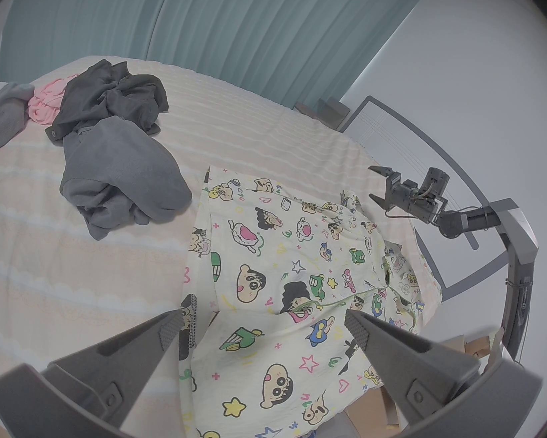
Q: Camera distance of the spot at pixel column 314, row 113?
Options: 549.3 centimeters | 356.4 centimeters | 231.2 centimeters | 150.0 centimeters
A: 150.0 centimeters
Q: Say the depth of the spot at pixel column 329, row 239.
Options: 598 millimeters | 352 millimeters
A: 352 millimeters
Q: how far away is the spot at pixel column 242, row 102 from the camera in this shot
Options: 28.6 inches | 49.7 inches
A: 28.6 inches
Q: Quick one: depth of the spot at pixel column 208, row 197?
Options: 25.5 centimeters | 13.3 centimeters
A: 25.5 centimeters
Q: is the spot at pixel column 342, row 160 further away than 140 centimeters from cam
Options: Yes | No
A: No
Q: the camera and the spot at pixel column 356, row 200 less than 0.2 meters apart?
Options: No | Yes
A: No
